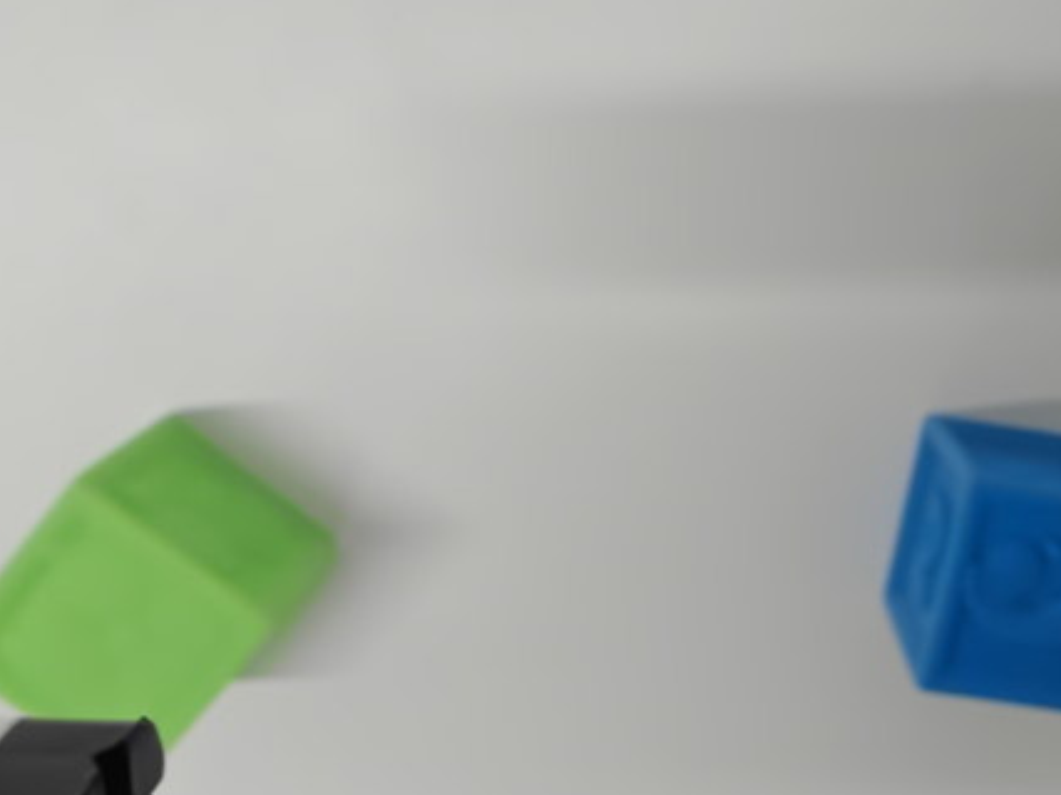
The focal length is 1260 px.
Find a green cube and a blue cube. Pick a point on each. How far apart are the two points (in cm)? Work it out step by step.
Green cube: pixel (170, 562), depth ≈ 28.1 cm
Blue cube: pixel (1044, 562), depth ≈ 28.3 cm
Gap across the image ≈ 19.5 cm
Depth gap = 28.3 - 28.1 = 0.2 cm
Distance = √(gap across the image² + depth gap²) = √(19.5² + 0.2²) = 19.5 cm
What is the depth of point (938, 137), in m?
0.308
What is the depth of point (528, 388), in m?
0.324
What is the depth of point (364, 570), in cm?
33.8
